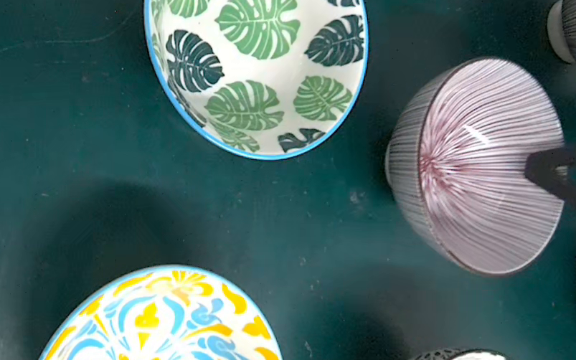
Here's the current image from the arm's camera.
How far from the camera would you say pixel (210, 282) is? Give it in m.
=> Depth: 0.22 m.
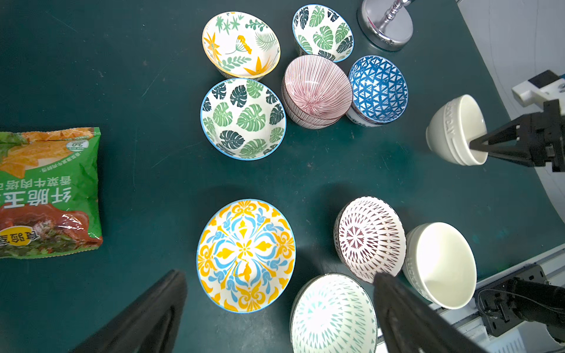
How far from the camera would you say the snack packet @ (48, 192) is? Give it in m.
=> Depth: 0.22 m.
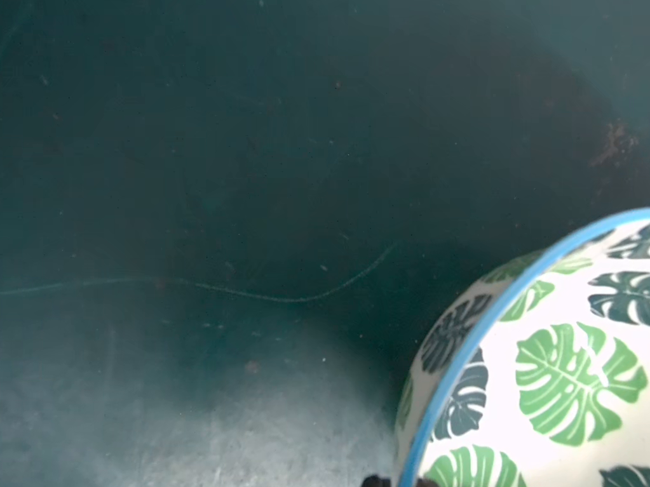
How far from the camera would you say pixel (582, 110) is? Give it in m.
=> Depth: 0.14 m.
